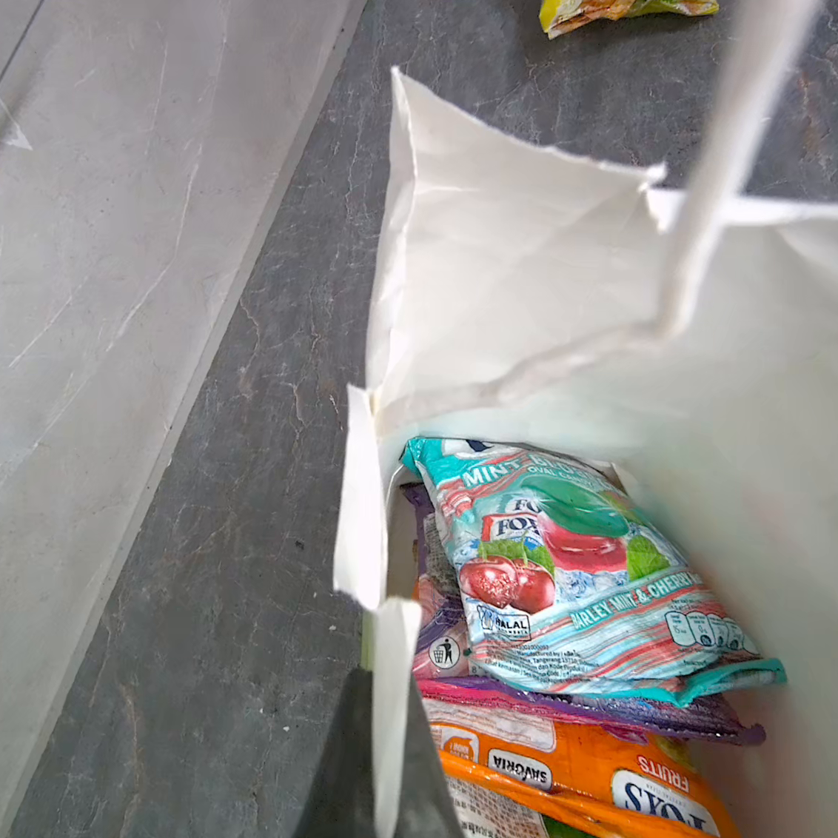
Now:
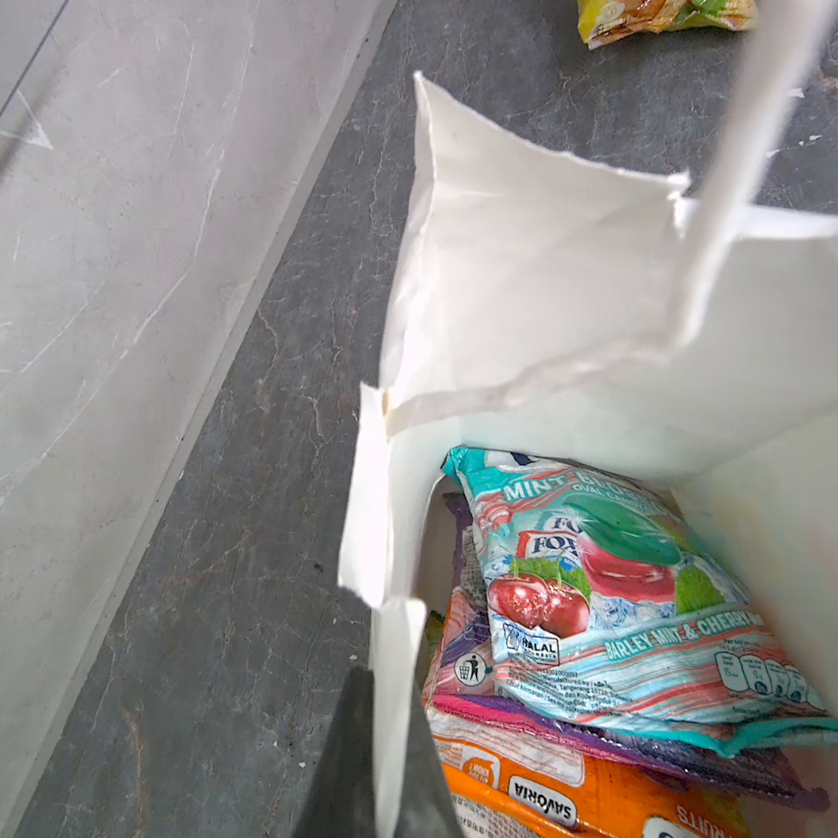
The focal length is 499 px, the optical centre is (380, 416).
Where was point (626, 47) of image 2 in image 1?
[587, 34]
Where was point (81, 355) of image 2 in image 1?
[67, 348]
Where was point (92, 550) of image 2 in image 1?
[86, 535]
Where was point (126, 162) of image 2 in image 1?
[104, 160]
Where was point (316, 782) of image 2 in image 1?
on the gripper
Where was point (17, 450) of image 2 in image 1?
[9, 440]
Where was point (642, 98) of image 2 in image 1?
[604, 84]
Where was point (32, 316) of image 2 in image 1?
[18, 311]
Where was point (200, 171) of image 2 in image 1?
[178, 166]
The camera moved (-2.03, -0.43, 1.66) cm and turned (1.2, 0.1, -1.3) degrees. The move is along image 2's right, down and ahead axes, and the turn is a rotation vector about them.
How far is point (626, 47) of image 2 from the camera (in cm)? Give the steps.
In image 1: (587, 34)
Lens distortion: small, but non-square pixels can throw off triangulation
Depth ≈ 40.6 cm
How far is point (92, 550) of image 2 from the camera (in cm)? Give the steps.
In image 1: (86, 535)
Lens distortion: small, but non-square pixels can throw off triangulation
Depth ≈ 44.5 cm
